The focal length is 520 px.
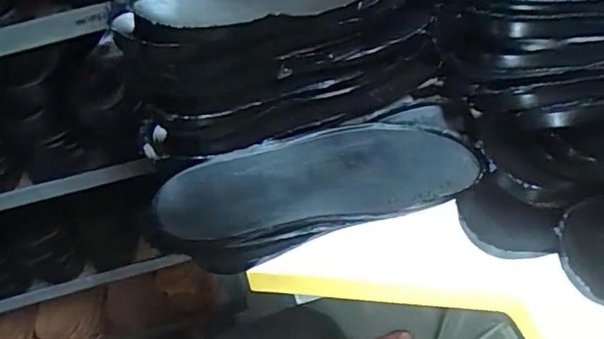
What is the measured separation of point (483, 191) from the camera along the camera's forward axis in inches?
18.12

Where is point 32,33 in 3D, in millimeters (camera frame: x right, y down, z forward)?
(-292, -148, 563)

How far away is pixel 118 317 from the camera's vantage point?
1035 mm

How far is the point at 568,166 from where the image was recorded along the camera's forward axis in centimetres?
43.0

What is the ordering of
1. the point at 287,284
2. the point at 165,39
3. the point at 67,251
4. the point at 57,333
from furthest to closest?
the point at 57,333, the point at 67,251, the point at 287,284, the point at 165,39

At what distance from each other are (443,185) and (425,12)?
187mm

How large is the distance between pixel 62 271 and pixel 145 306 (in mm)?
192

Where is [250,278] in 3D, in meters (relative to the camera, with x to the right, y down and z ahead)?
(-0.046, 0.097, 0.461)

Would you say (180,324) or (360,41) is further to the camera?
(180,324)

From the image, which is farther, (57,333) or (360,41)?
(57,333)

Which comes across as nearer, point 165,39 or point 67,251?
point 165,39

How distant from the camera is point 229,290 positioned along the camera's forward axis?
1.025 m

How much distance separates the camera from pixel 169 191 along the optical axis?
0.448 meters

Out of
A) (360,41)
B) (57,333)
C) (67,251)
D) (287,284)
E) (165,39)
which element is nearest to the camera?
(165,39)

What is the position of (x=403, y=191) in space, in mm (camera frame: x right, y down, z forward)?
(90, 19, 464)

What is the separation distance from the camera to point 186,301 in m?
1.034

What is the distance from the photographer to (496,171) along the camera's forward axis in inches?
17.49

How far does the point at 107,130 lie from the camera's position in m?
0.705

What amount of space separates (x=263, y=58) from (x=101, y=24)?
0.231m

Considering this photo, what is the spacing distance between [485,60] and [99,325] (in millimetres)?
900

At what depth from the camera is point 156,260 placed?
0.920 meters

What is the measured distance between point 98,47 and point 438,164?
0.554 meters

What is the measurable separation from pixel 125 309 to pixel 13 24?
0.655 m
